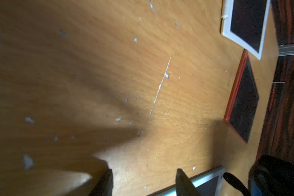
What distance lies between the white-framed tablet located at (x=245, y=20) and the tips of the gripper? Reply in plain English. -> Measured from the fingertips, the white-framed tablet located at (x=245, y=20) is 299 mm away.
